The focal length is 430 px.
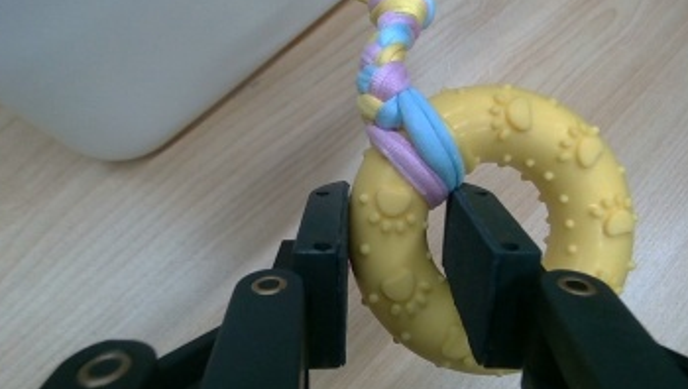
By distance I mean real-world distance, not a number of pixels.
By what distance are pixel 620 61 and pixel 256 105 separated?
8.12 inches

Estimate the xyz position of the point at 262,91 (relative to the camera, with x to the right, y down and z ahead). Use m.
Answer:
(-0.045, -0.057, 0.235)

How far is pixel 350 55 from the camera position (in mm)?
241

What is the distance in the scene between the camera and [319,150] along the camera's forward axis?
0.730 ft

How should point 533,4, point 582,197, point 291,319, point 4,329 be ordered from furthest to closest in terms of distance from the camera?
1. point 533,4
2. point 4,329
3. point 582,197
4. point 291,319

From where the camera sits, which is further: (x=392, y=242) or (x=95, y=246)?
(x=95, y=246)

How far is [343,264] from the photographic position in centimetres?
8.0

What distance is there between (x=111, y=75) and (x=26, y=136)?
9.9 cm

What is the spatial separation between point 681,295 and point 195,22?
25.0 cm

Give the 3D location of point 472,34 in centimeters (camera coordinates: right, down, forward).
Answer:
(7.5, -9.3, 24.5)

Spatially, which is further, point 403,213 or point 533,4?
point 533,4

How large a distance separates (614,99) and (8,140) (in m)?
0.326

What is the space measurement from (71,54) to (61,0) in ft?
0.073

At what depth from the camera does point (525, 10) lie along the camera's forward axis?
25.0 cm

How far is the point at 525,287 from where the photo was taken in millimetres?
73

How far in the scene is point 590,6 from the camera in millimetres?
250

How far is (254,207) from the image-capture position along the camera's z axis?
21.3cm

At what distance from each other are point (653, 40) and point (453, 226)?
9.25 inches

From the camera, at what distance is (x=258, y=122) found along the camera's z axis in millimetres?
229

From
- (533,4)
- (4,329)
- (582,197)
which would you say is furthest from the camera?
(533,4)

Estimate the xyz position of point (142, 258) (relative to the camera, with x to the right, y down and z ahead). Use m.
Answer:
(-0.096, 0.031, 0.206)

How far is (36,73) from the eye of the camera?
0.494 ft

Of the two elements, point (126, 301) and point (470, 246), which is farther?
point (126, 301)
